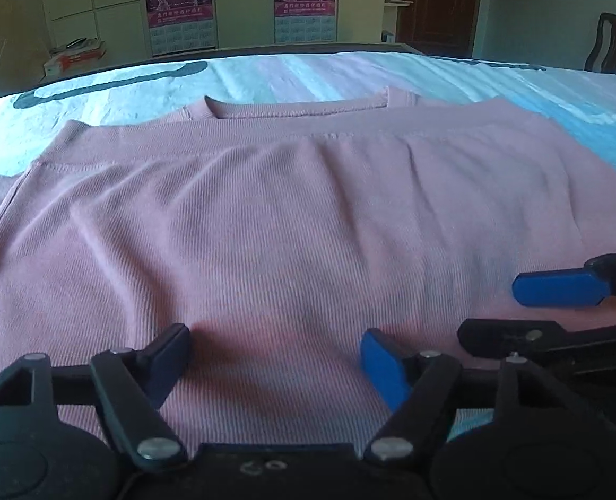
Operator: ok so the bed at (551, 94) and the neckline at (301, 108), which one is further away from the camera in this shot
Robot: bed
Operator: What's the range from the camera to pixel (434, 309), in centimeters? Digits only.
Robot: 17.9
Operator: So how far away from us is pixel (505, 186) in this picture, in centimeters? Digits only.
Robot: 25.7
Operator: From where this photo was taken, how far away is pixel (322, 1), in centimeters? Digits only.
Robot: 211.8
Operator: Need depth of pixel (158, 9) from the camera. (in centimeters) Digits only.
Robot: 185.9
